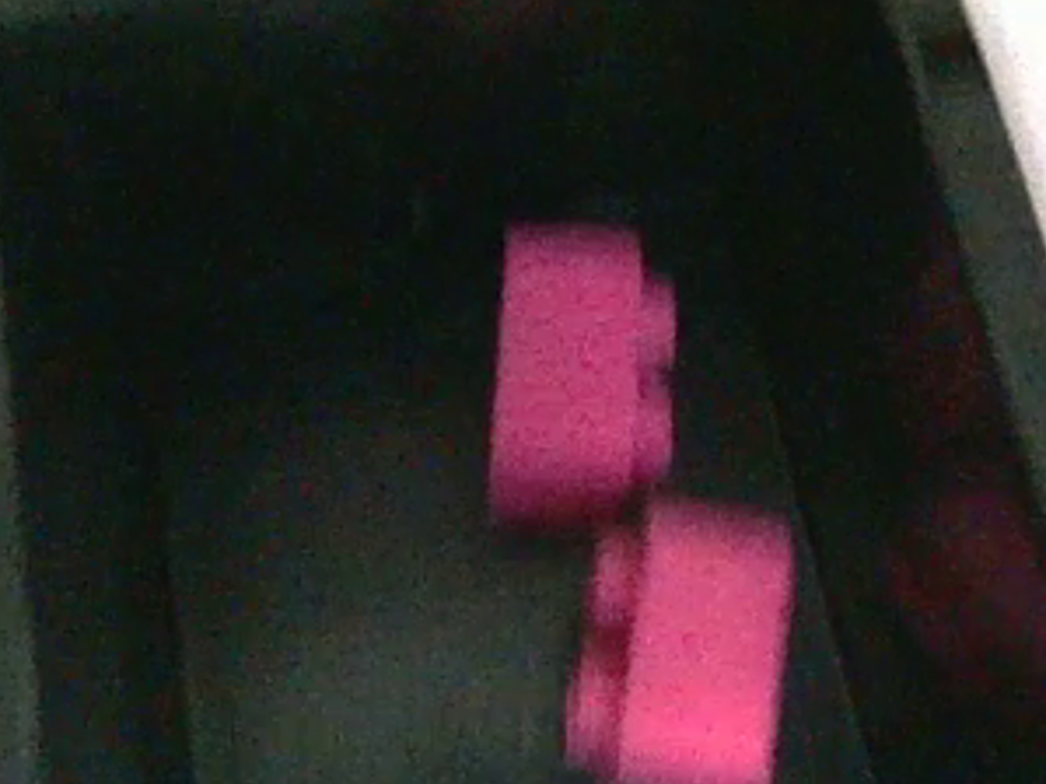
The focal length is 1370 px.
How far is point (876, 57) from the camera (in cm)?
15.7
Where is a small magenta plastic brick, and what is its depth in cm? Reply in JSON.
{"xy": [582, 407], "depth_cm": 18.5}
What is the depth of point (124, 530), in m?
0.182
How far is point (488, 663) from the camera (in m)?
0.204
